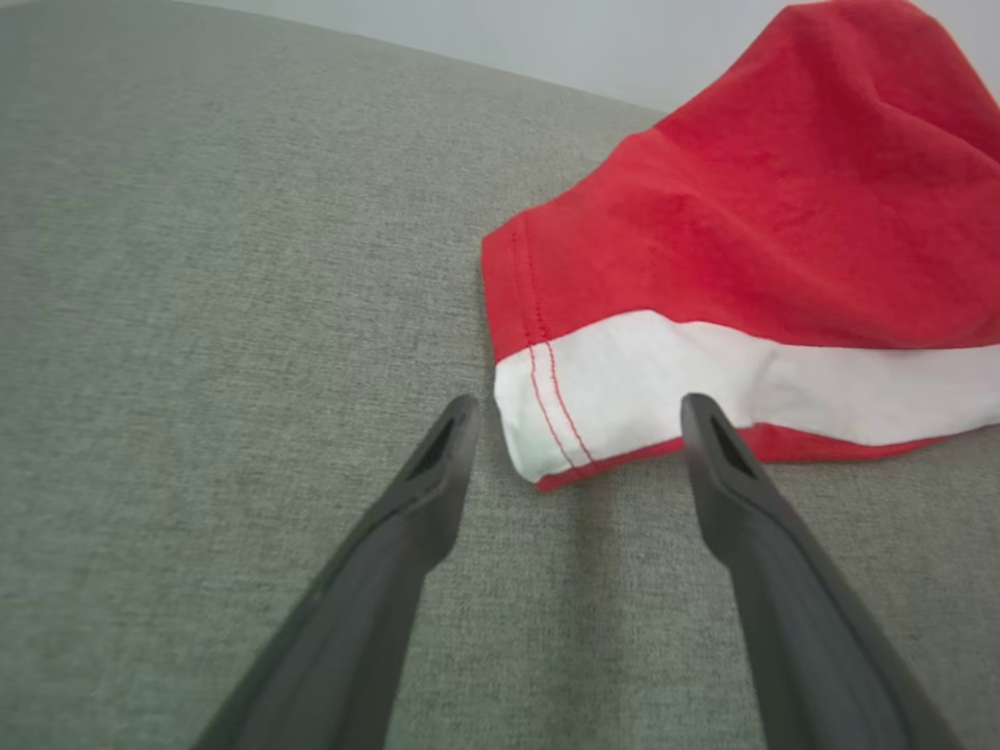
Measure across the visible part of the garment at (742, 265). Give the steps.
True size ≈ 13.9 cm
Opposite edges: (642, 133), (887, 455)
Apparent size = √((887 − 642)² + (455 − 133)²) = 405 px
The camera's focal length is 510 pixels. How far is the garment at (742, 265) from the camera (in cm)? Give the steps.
Depth = focal length × true size / apparent size = 510 × 13.9 / 405 = 17.5 cm
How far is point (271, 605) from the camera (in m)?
0.101
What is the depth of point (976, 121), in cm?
18.6
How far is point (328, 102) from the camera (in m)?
0.234
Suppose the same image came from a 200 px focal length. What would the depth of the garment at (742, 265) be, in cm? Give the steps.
Depth = focal length × true size / apparent size = 200 × 13.9 / 405 = 6.9 cm
